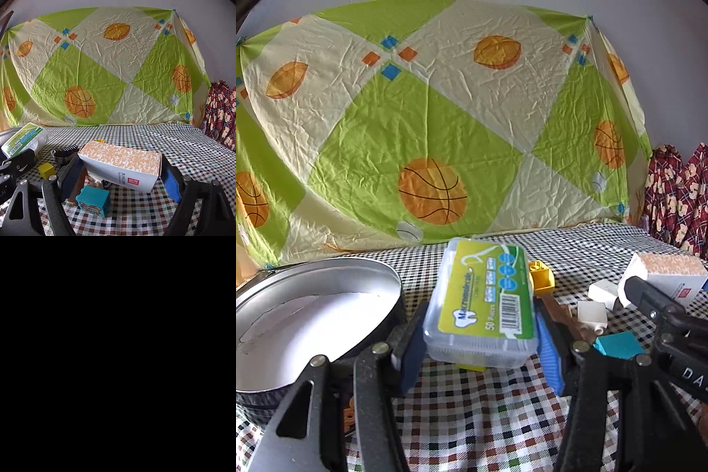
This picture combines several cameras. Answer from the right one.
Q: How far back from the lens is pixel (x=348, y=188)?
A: About 44.5cm
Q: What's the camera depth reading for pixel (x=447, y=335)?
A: About 8.7cm
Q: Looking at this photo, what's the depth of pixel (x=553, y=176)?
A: About 55.1cm
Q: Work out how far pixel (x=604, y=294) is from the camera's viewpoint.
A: About 24.2cm
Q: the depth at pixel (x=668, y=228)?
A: About 58.0cm
